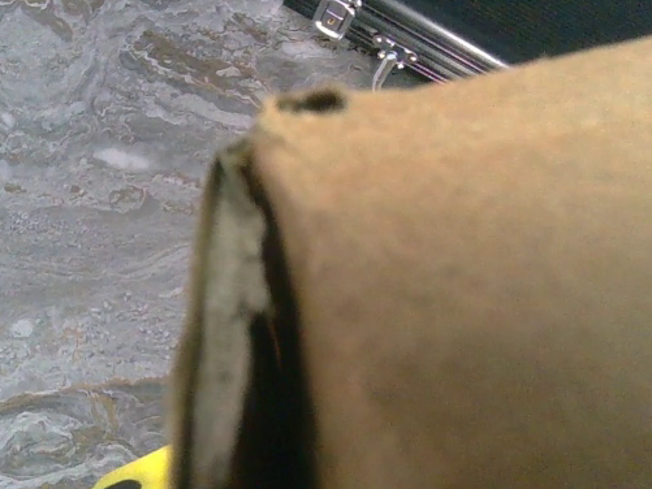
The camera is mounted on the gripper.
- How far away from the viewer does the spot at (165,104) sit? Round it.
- About 0.33 metres.
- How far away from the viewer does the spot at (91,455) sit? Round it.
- About 0.27 metres.
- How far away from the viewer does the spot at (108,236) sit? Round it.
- About 0.30 metres.
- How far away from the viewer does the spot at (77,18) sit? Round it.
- About 0.33 metres.
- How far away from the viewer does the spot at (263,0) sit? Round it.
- About 0.38 metres.
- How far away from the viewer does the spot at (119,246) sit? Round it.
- About 0.30 metres.
